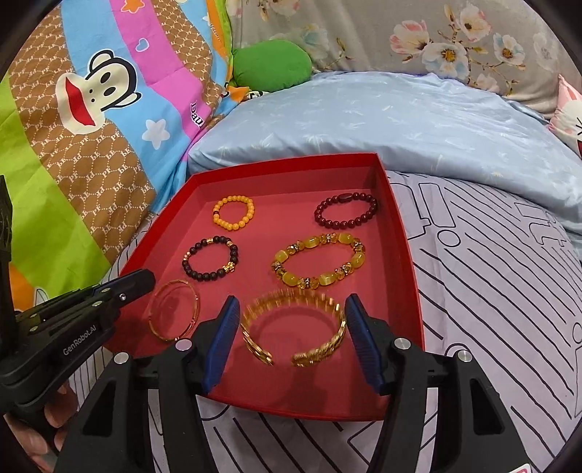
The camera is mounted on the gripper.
- front-most of the surface at 162,306, the surface at 193,115: the surface at 162,306
- estimated depth of the surface at 213,115: 49.8cm
- line length the surface at 162,306 to the surface at 213,115: 51.0cm
- the surface at 193,115 / the surface at 319,432 distance: 57.1cm
- the surface at 319,432 z distance from camera: 10.4cm
